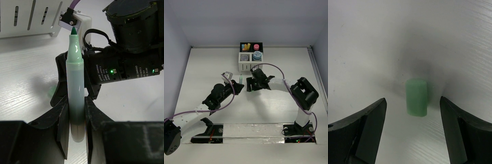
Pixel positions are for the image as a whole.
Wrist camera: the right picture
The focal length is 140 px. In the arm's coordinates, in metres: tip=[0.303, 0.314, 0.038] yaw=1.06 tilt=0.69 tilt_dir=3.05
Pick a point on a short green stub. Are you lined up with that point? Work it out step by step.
Short green stub: pixel (416, 97)
Going straight down, the gripper lands at: (412, 100)
Error right in the image ≈ 0.005 m
Error up in the image ≈ 0.005 m
Image right, in the arm's axes = (cos(yaw), sin(yaw)) = (cos(1.06), sin(1.06)) = (0.489, 0.872)
Image up, in the arm's axes = (-sin(yaw), cos(yaw)) = (-0.872, 0.489)
Move = error right * image right + error up * image up = 0.005 * (0.489, 0.872) + 0.005 * (-0.872, 0.489) = (-0.002, 0.007) m
New position = tip + move = (0.303, 0.314) + (-0.002, 0.007) = (0.301, 0.321) m
Distance to move = sqrt((-0.002)^2 + 0.007^2) = 0.007 m
Lined up (within 0.02 m)? 0.007 < 0.02, so yes
